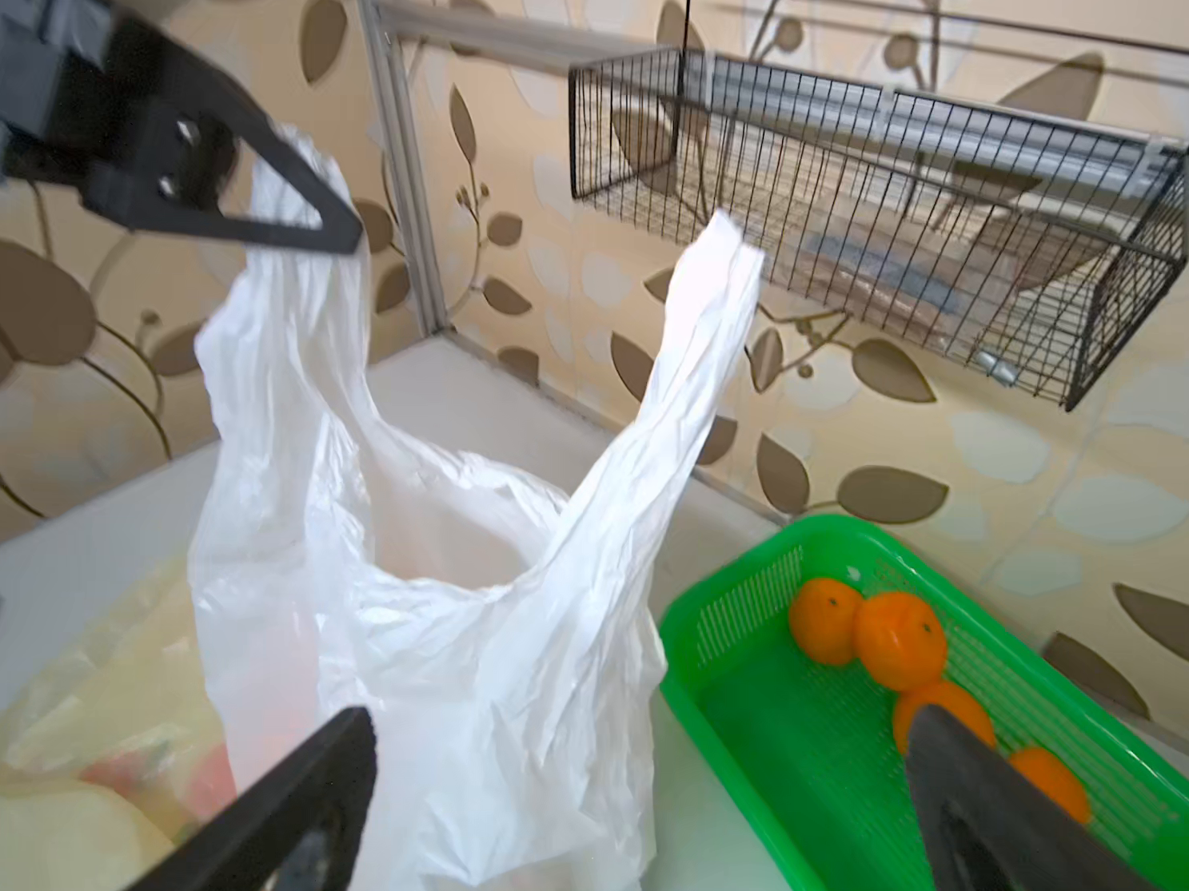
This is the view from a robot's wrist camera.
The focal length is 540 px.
Which way should the orange near (901, 638) be pushed to move it toward the nearest side edge of the photo, left or right? -> right
Which way, left or right, should you tell someone standing in front of the camera and facing it to turn so the white bag near (378, 518) is straight ahead? -> right
